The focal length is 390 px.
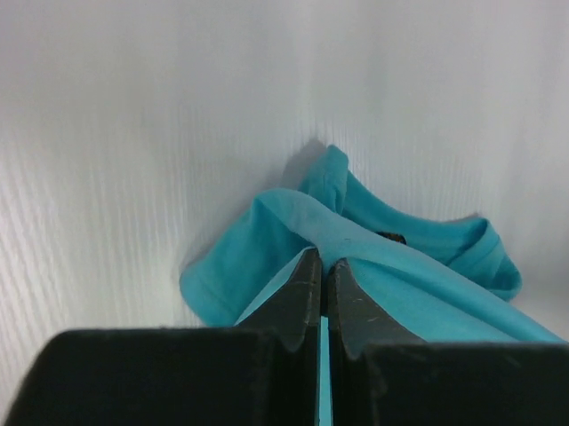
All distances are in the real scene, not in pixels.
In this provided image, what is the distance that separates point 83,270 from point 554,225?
359 mm

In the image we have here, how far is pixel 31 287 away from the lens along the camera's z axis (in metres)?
0.230

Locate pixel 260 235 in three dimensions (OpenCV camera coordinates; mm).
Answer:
(-14, 14, 239)

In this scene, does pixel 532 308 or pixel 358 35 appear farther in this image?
pixel 532 308

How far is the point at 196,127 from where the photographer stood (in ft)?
0.743

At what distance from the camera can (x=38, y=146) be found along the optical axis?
0.697ft

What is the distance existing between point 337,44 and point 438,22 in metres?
0.073

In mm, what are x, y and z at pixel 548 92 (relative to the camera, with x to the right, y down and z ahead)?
(202, -93, 273)

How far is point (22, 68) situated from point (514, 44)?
0.301 m

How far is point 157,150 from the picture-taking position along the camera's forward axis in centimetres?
22.5

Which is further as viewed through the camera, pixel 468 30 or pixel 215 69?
pixel 468 30

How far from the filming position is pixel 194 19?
0.694ft

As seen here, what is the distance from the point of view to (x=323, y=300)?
107 mm

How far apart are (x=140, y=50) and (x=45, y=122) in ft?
0.201

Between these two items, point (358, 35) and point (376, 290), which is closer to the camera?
point (376, 290)

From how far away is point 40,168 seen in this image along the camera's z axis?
0.706ft

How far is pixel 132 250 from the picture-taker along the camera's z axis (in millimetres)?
237

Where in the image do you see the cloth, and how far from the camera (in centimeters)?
(404,266), 16.7 centimeters
